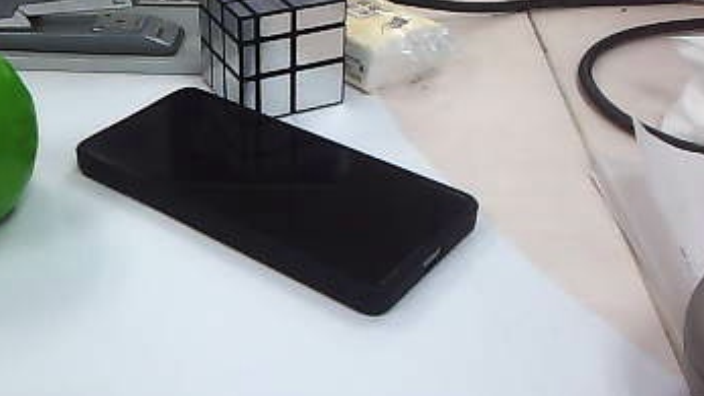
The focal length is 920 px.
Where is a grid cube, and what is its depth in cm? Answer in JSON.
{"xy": [268, 21], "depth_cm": 43.3}
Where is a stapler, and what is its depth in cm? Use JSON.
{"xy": [74, 5], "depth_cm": 51.7}
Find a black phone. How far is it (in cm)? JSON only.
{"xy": [349, 224], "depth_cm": 36.2}
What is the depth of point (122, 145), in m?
0.418
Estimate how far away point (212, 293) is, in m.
0.346
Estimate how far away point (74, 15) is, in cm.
52.4
